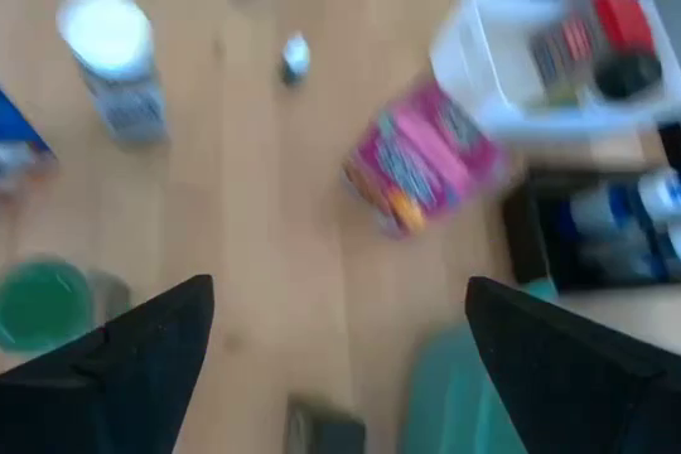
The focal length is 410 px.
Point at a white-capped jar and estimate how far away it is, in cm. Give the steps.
Position in the image: (104, 25)
Edge pixels: (87, 83), (153, 51)
Span in the image = √((153 − 87)² + (83 − 51)²) = 73 px
Physical span ≈ 4.4 cm
Distance = focal length × physical span ÷ span in the image = 410 × 4.4 ÷ 73 = 24.7 cm
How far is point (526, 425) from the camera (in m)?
0.083
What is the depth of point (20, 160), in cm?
26.6
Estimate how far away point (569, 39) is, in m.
0.389
